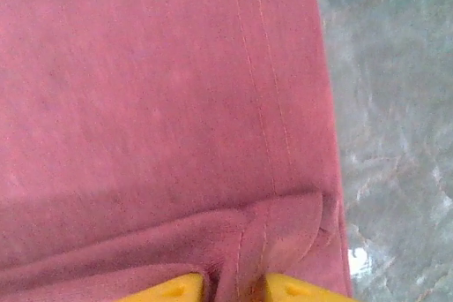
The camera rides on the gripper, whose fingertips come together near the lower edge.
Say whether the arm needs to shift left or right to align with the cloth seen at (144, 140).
Should be left.
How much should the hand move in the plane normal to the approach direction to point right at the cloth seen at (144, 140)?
Move the gripper 2.7 centimetres to the left and 3.2 centimetres up.
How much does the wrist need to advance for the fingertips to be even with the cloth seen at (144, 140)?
Approximately 2.7 centimetres.
